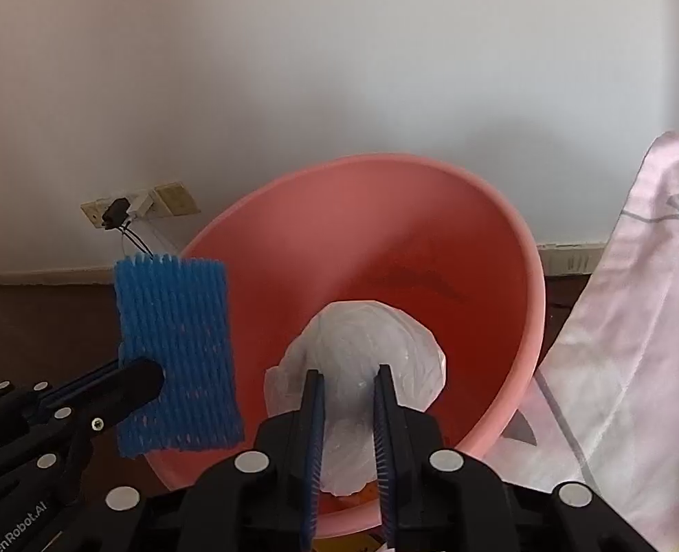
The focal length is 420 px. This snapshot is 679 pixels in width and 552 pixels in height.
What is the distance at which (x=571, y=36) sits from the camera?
0.417 m

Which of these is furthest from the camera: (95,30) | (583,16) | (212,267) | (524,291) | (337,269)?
(95,30)

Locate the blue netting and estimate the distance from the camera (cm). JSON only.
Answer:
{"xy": [176, 355], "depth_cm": 17.6}

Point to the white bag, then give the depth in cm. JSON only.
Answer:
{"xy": [365, 362], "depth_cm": 12.6}

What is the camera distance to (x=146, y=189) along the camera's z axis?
891mm

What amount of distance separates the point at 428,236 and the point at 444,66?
1.164 ft

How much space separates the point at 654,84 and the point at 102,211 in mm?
1225

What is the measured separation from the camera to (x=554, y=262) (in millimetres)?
727

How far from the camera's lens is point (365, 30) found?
50.2 cm

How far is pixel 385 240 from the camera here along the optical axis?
1.006ft

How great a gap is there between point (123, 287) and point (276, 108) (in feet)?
1.803

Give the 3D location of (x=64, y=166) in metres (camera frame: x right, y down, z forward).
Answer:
(-0.714, -0.281, 0.905)

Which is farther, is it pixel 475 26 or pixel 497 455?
pixel 475 26

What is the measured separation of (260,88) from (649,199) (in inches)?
22.86

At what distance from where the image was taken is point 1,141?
887mm

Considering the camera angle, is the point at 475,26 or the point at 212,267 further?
the point at 475,26

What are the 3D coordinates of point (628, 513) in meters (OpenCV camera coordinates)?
(0.109, 0.091, 0.114)

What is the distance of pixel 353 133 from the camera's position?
64.6cm

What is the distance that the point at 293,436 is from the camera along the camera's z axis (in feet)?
0.296
